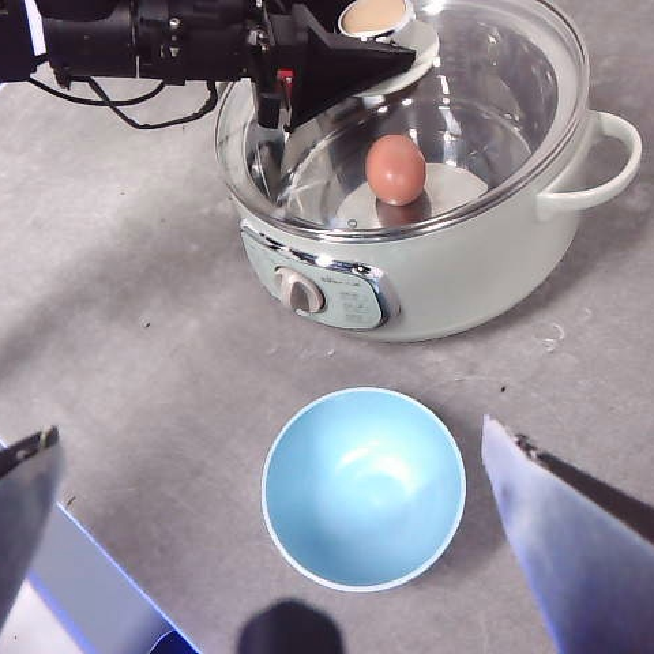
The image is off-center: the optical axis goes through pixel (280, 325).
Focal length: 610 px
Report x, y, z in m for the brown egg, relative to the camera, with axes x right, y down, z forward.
(0.082, -0.110, 0.434)

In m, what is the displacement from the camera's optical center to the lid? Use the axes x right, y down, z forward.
(0.151, -0.167, 0.452)

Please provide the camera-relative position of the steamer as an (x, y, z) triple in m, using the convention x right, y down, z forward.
(0.096, -0.020, 0.381)

